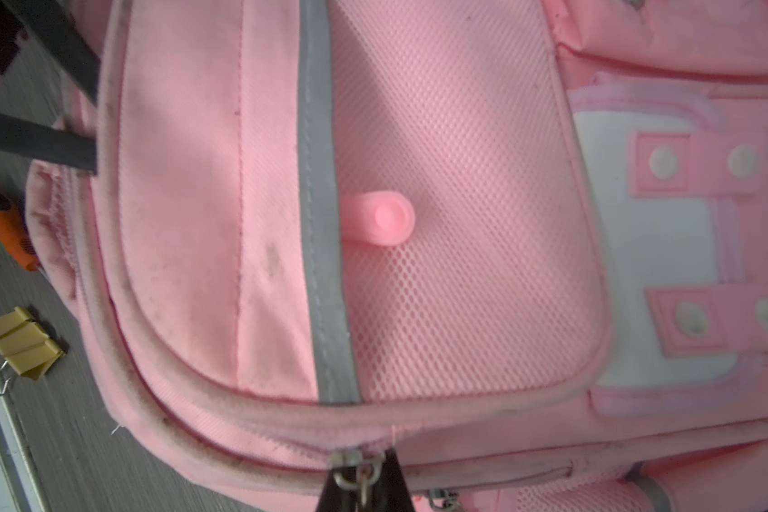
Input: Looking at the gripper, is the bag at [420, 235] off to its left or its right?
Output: right
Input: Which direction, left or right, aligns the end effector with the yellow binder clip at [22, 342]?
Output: left
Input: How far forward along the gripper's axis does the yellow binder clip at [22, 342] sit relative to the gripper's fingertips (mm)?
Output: 125 mm
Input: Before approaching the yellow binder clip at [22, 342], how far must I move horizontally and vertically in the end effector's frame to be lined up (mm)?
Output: 260 mm left; 60 mm down
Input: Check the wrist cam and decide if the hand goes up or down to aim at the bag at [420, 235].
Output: up
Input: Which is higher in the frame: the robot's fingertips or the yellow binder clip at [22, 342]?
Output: the yellow binder clip at [22, 342]
